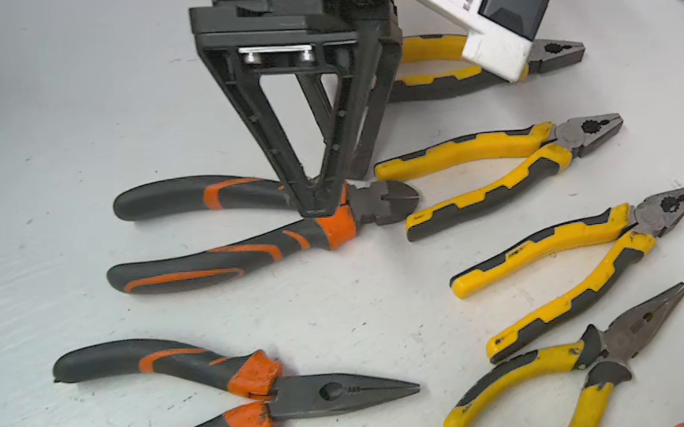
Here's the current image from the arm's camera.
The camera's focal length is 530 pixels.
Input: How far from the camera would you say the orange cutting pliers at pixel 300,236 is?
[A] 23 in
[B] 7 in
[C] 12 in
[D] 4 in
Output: C
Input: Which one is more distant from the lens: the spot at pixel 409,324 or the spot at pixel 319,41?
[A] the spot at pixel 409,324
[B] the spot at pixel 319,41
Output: A
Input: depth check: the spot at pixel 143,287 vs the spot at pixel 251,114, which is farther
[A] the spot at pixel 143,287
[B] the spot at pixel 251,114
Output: A
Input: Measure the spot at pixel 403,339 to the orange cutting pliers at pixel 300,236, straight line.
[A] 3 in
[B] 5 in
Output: A
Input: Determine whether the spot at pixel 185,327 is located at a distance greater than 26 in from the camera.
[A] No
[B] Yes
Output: A
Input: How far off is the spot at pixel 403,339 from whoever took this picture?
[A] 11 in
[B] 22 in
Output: A
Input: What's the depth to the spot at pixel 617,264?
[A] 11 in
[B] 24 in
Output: A
